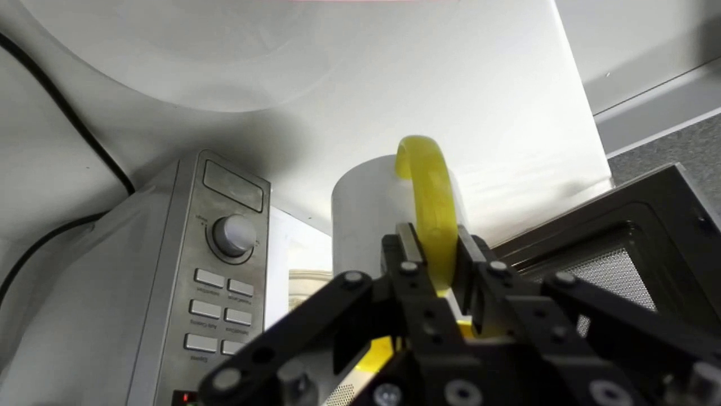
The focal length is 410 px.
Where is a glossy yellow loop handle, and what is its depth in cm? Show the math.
Position in the image: (421, 168)
Edge pixels: (416, 217), (454, 205)
Span in the image = √((454 − 416)² + (217 − 205)²) = 40 px
Real span ≈ 1.5 cm
Depth = focal length × real span ÷ span in the image = 410 × 1.5 ÷ 40 = 15.4 cm
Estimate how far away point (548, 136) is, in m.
0.39
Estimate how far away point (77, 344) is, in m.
0.31
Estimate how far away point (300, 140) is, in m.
0.36
